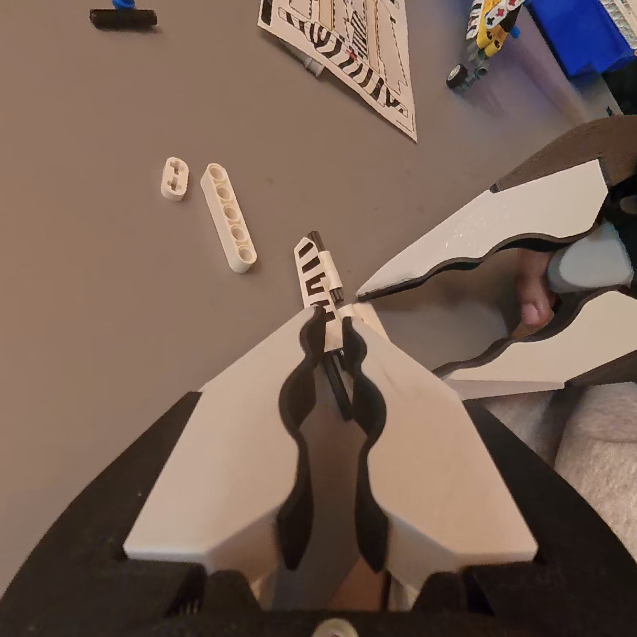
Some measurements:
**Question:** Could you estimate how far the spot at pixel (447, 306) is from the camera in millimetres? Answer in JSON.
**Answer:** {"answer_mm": 221}

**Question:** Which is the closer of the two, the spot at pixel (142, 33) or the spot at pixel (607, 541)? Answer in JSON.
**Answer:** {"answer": "spot at pixel (607, 541)"}

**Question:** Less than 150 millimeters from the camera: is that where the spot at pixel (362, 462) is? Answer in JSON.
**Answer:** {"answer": true}

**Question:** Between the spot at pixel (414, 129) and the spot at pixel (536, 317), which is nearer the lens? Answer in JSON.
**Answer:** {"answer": "spot at pixel (536, 317)"}

